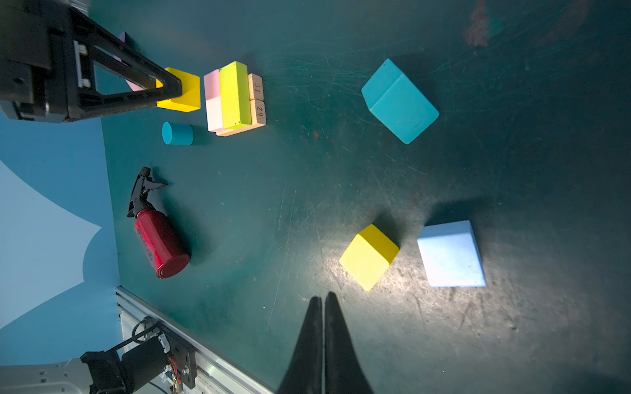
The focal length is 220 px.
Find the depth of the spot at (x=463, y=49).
5.7 inches

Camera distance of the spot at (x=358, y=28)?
7.2 inches

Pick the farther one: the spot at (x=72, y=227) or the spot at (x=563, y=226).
The spot at (x=72, y=227)

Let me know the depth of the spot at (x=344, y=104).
7.7 inches

